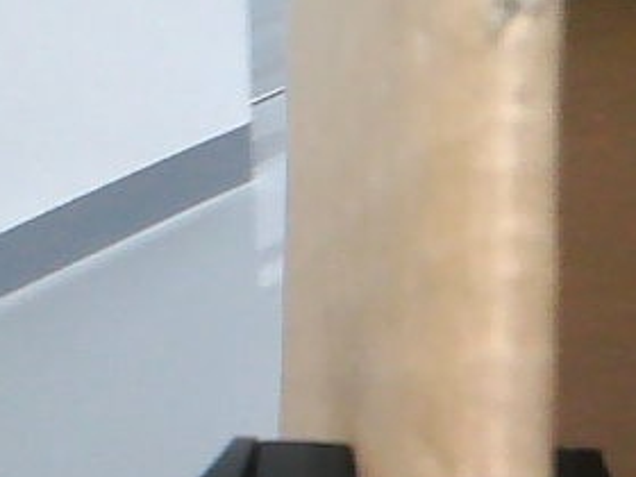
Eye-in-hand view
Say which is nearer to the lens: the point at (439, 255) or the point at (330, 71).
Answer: The point at (439, 255)
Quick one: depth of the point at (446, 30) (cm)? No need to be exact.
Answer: Roughly 8 cm
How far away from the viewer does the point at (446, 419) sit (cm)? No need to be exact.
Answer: Roughly 8 cm
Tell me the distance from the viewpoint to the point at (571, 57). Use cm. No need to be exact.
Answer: Roughly 35 cm
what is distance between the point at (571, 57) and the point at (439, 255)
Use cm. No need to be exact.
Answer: Roughly 28 cm
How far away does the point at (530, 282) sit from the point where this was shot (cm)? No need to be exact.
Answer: Roughly 8 cm
